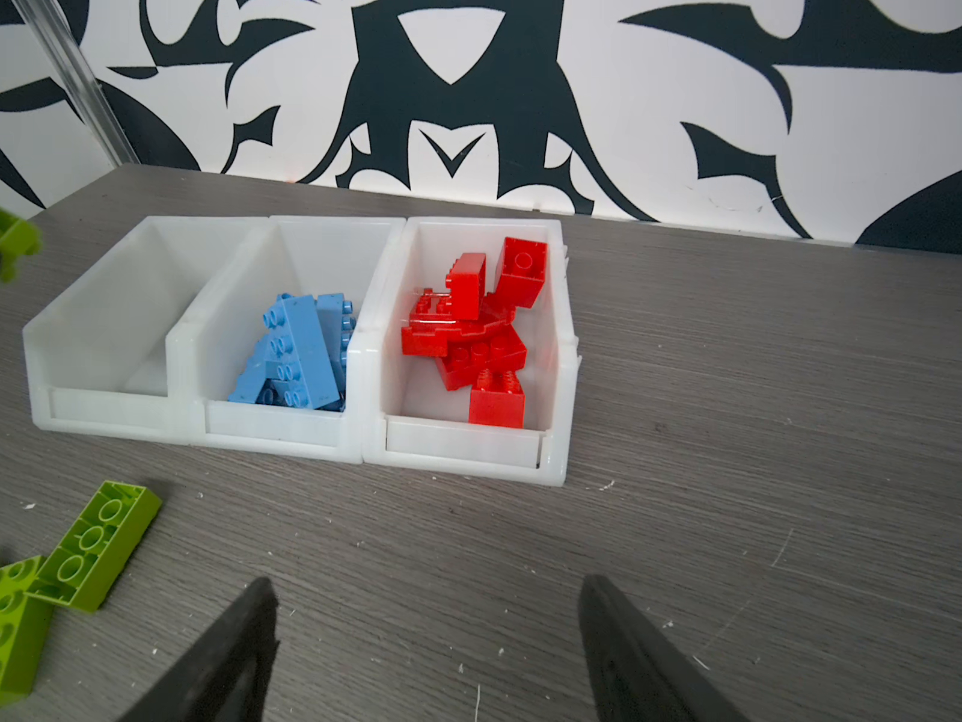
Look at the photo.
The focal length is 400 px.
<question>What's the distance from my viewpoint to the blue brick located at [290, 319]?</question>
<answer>263mm</answer>
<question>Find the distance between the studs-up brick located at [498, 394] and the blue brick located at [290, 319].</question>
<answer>141mm</answer>
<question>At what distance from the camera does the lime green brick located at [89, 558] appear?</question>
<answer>237mm</answer>
